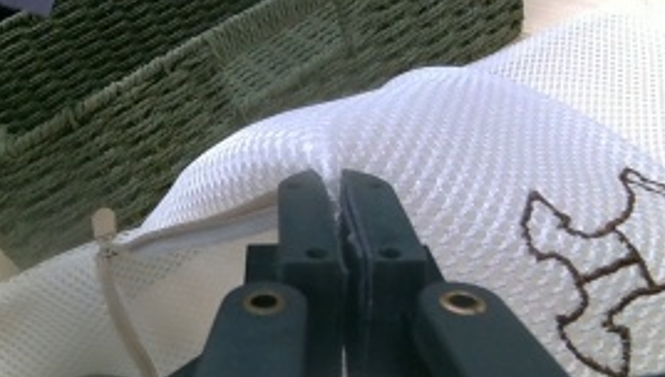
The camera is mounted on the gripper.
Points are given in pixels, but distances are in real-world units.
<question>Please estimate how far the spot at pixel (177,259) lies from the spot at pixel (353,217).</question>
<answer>93 millimeters.</answer>
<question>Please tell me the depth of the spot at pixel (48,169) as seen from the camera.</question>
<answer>264 millimeters.</answer>
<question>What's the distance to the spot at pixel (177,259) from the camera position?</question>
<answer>169 millimeters.</answer>
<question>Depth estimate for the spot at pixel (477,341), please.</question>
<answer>65 millimeters.</answer>
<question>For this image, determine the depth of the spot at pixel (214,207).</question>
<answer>163 millimeters.</answer>
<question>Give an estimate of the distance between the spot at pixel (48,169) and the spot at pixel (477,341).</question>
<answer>258 millimeters.</answer>
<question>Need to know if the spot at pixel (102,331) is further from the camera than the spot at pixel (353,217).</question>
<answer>Yep.</answer>
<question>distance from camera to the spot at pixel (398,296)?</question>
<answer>80 millimeters.</answer>
